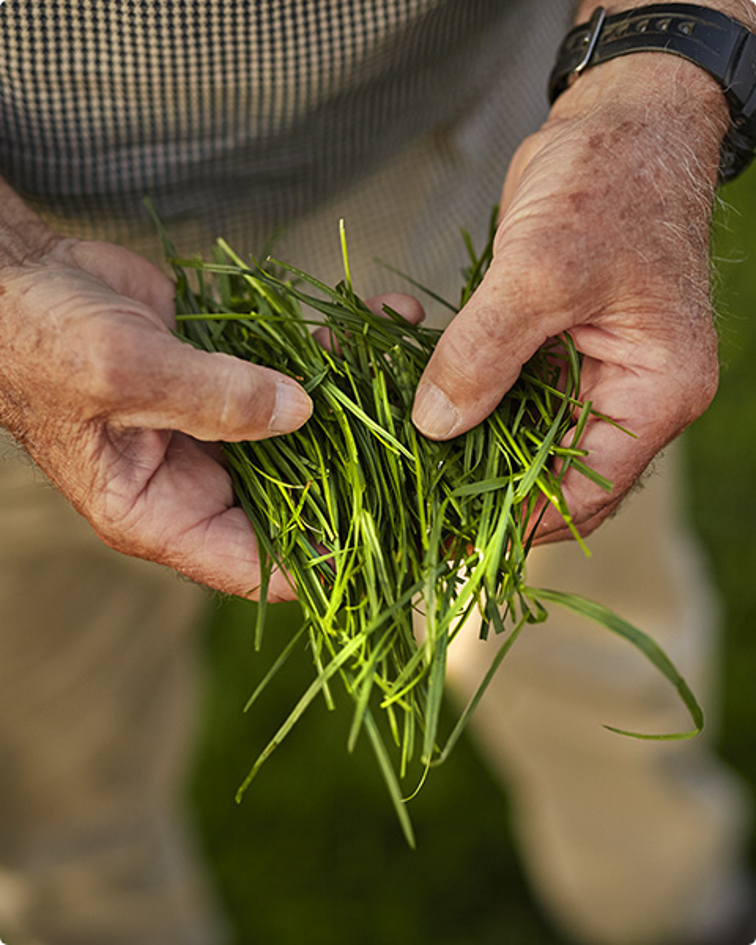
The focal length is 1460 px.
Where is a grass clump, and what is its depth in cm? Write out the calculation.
Location: (391, 498)
Endpoints: (292, 266), (471, 711)
Apparent span = sqrt((471 - 292)^2 + (711 - 266)^2) = 480 px
Actual span: about 16.5 cm
Depth = focal length * actual span / apparent span = 1460 * 16.5 / 480 = 50.2 cm
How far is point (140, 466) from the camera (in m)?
0.513
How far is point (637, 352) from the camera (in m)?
0.506
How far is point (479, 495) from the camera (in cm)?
49.9
